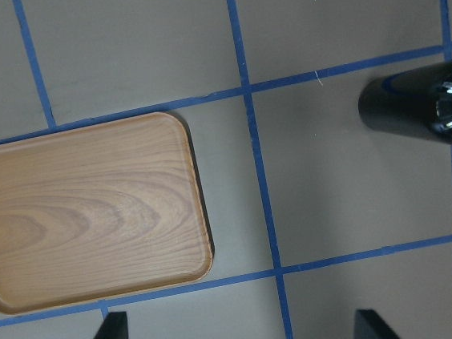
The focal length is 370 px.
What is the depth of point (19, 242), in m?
0.485
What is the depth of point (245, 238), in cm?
48.5
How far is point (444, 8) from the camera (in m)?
0.427
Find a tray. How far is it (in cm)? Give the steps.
Position in the image: (85, 213)
Opposite edges: (63, 132), (97, 298)
Apparent span = sqrt((97 - 63)^2 + (298 - 132)^2) = 169 px
Physical span: about 22.4 cm
Distance = focal length * physical span / apparent span = 370 * 22.4 / 169 = 49.0 cm
